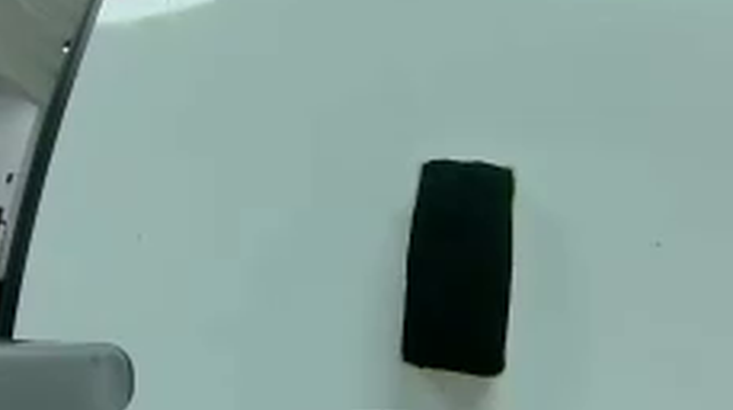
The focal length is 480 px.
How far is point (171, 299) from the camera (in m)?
0.290
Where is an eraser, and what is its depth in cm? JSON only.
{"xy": [459, 264], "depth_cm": 23.9}
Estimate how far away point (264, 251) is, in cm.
28.9
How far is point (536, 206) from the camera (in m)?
0.269
